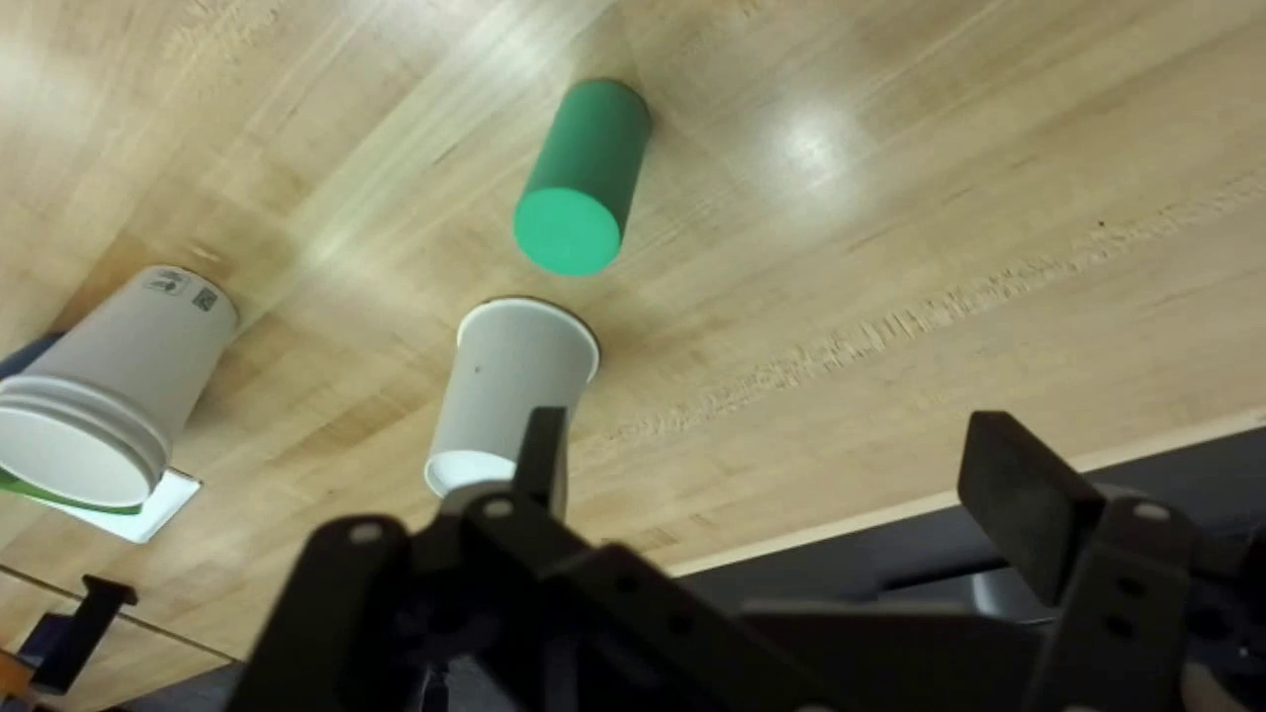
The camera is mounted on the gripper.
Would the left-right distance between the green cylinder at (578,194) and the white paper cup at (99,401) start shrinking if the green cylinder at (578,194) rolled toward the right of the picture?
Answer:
no
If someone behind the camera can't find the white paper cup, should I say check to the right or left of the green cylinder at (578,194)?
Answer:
left
